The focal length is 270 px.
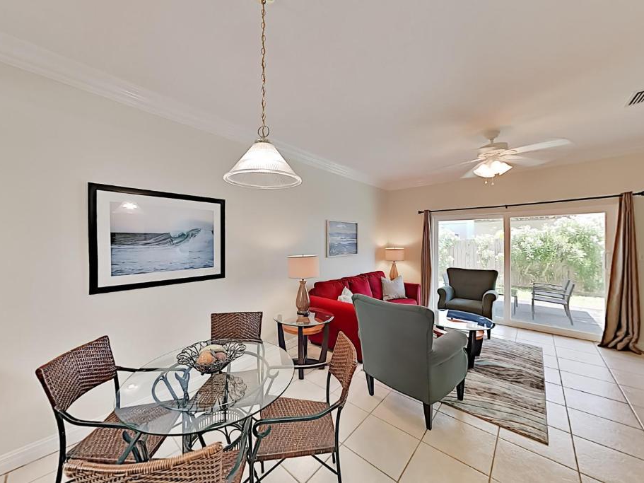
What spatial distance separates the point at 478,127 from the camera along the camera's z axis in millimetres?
2966

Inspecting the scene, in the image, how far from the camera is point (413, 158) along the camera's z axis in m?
4.05

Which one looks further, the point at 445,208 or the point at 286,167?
the point at 445,208

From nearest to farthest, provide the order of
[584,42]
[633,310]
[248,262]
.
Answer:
[584,42], [248,262], [633,310]

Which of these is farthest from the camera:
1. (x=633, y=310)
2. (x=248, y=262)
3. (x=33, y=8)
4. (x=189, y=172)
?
(x=633, y=310)

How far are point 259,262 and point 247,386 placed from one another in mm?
1731

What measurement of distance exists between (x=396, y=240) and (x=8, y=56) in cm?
561

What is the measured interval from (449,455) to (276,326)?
2112mm

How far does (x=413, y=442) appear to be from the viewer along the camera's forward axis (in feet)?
6.49

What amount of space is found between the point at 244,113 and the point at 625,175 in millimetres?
4957

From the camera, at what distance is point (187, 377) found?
158 centimetres

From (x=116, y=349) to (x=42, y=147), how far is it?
5.03 feet

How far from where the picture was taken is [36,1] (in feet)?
4.17

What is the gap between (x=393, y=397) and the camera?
100 inches

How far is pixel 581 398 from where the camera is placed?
2.59 meters

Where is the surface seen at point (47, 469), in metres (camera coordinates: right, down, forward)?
(-1.76, 1.46, 1.59)

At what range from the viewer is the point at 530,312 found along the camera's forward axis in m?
4.59

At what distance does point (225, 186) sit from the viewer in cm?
275

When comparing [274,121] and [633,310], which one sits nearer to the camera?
[274,121]

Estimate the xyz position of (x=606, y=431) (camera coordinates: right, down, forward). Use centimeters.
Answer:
(215, 144, 216)

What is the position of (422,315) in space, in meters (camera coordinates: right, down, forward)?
(0.72, 0.53, 1.98)

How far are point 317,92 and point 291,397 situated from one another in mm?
2740

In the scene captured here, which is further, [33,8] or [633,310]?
[633,310]
